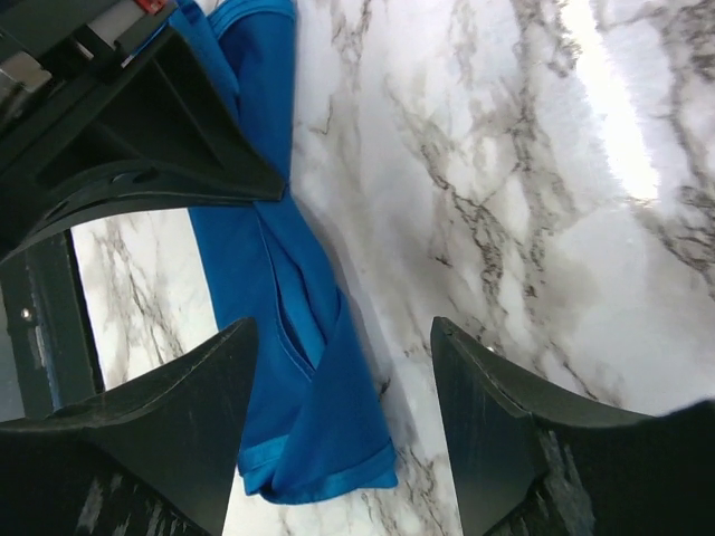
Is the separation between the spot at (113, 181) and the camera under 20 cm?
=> yes
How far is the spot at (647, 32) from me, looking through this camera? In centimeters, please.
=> Roughly 13.9 cm from the viewpoint.
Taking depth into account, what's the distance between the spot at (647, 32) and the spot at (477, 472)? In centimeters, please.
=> Around 14.5 cm.
